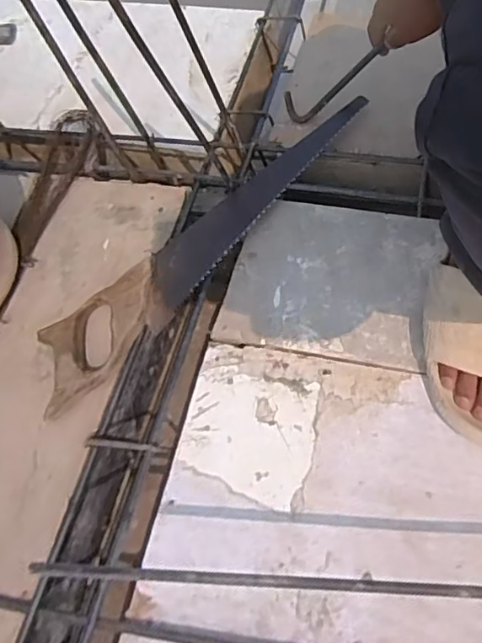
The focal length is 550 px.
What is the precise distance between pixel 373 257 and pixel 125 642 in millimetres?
377

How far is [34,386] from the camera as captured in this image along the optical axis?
2.163 feet

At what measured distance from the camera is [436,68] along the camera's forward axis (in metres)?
0.627

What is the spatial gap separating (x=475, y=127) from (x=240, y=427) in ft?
1.437

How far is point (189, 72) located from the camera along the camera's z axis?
0.812 m

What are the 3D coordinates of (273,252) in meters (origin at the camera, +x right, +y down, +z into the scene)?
(0.039, -0.084, 0.650)

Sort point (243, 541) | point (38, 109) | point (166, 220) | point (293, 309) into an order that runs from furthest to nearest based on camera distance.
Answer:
1. point (38, 109)
2. point (166, 220)
3. point (293, 309)
4. point (243, 541)

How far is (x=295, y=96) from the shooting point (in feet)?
2.400

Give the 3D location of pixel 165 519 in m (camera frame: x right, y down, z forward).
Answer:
(-0.052, 0.151, 0.581)

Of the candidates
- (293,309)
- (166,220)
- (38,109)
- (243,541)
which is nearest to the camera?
(243,541)

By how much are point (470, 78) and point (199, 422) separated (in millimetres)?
462

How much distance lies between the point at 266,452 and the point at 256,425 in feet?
0.084

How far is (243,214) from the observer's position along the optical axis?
644 mm

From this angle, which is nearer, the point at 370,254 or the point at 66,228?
the point at 370,254

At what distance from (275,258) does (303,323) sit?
8.3 cm

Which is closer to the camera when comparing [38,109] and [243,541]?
[243,541]

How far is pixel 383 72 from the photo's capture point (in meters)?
0.650

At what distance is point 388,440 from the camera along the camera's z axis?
55.6 cm

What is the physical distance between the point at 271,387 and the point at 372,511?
14.2 centimetres

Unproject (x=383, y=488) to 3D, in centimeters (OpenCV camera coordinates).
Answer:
(13.3, 13.6, 54.4)

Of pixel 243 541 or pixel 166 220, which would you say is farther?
pixel 166 220

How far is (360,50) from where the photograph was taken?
73.2 centimetres

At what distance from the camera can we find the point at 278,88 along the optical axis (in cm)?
74.9
